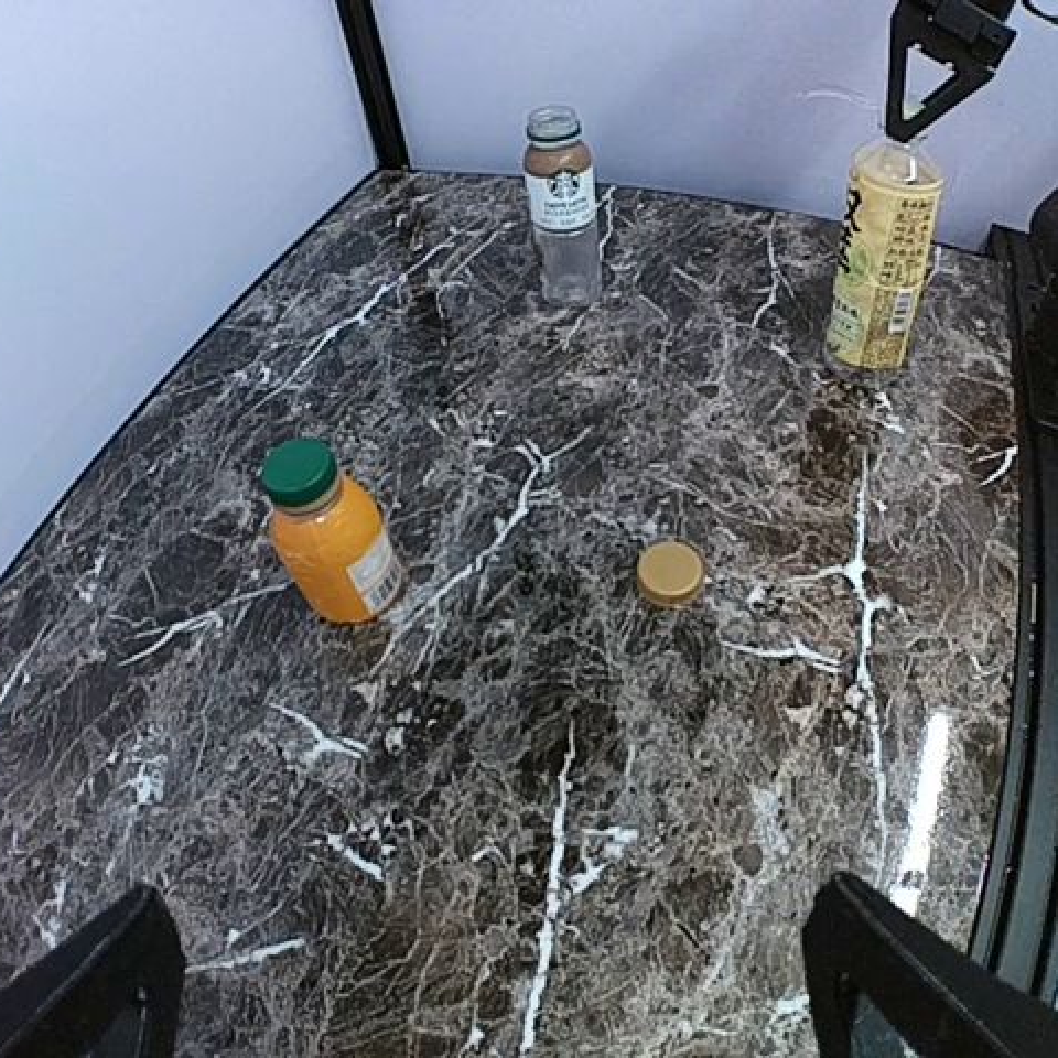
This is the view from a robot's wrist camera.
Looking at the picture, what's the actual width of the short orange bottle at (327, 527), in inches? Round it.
2 inches or so.

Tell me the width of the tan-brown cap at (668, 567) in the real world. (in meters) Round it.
Around 0.04 meters across.

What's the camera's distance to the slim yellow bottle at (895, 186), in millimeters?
Estimated at 384 millimeters.

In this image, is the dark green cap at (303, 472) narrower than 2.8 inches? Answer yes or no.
Yes

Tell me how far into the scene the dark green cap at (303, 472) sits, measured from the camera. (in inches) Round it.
Around 15 inches.

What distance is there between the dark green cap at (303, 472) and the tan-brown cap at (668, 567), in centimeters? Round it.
My estimate is 22 centimeters.

